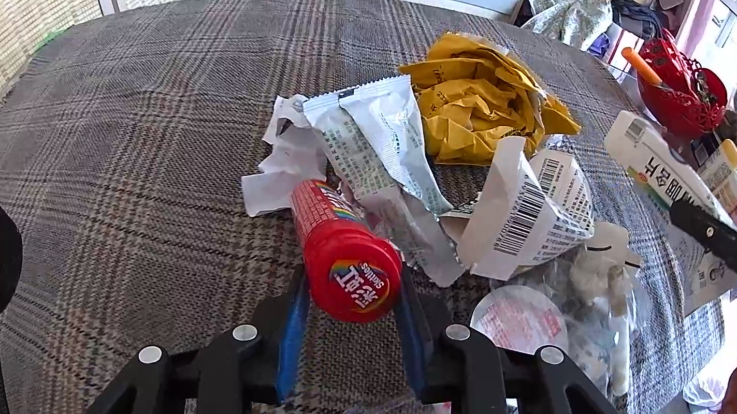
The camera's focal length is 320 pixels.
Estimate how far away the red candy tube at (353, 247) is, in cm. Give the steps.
Physical span ≈ 2.8 cm
Endpoints: (303, 259), (385, 240)
Span in pixels = √((385 - 303)² + (259 - 240)²) = 84 px
Distance = focal length × physical span / span in pixels = 320 × 2.8 / 84 = 10.7 cm
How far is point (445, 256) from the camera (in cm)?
16.3
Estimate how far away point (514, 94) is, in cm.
19.2
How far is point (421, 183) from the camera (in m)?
0.17
